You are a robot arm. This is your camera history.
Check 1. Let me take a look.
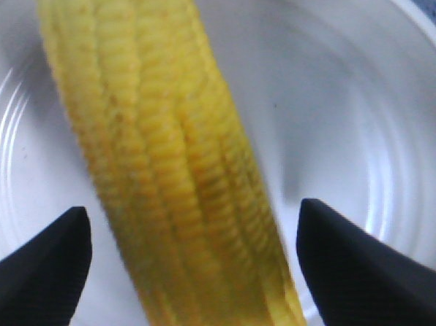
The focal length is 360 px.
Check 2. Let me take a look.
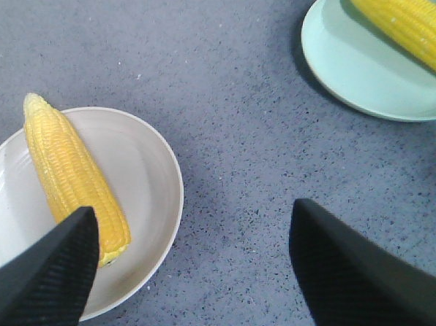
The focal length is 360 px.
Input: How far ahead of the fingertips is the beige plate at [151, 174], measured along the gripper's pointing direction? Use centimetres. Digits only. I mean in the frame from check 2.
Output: 20.8
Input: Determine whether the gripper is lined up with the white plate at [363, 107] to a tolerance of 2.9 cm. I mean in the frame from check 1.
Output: No
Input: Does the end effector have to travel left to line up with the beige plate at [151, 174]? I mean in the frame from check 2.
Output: Yes
